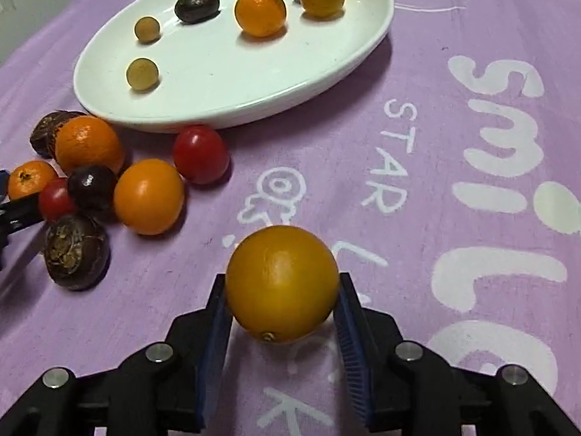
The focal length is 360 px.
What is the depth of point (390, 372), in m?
0.070
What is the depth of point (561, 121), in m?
0.177
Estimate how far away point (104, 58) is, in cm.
27.0
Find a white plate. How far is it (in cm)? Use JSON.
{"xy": [220, 79], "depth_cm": 23.8}
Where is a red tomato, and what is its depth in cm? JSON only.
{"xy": [201, 153], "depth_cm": 17.3}
